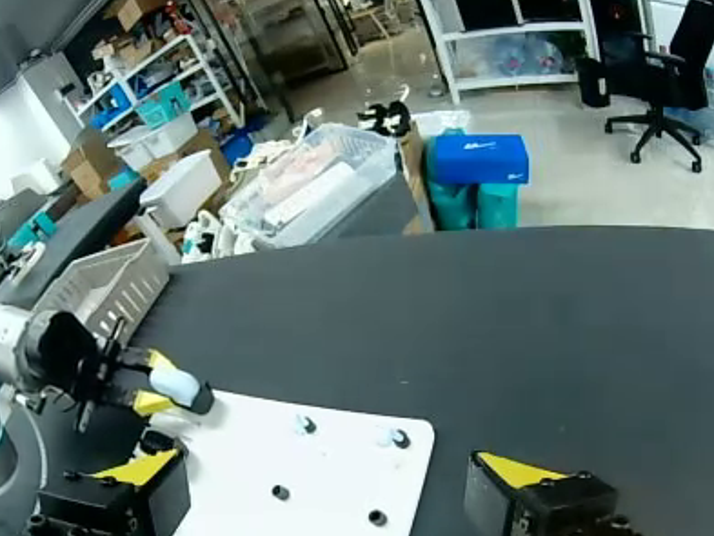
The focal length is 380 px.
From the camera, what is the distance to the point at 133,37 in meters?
2.92

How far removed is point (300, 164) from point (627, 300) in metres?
0.95

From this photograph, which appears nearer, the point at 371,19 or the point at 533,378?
the point at 533,378

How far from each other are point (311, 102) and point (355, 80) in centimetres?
65.3

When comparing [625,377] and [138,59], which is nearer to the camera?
[625,377]

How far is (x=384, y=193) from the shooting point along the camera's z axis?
2.694ft

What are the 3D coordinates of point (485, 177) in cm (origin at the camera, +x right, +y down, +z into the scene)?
(44.0, -31.7, 123.6)

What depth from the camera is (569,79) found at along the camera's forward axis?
2321 mm

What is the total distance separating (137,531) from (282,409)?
26.7cm

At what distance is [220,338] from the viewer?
427 millimetres

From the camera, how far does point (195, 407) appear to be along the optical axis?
0.32m

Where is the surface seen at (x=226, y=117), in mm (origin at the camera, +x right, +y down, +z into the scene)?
(-1242, -1514, 3407)

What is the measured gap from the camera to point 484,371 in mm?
287

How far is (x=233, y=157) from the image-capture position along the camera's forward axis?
10.381 feet

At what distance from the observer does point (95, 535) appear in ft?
0.15

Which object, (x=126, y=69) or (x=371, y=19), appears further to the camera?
(x=371, y=19)

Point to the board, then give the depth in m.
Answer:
(306, 515), 0.233 m

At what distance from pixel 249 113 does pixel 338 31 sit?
7.809 ft
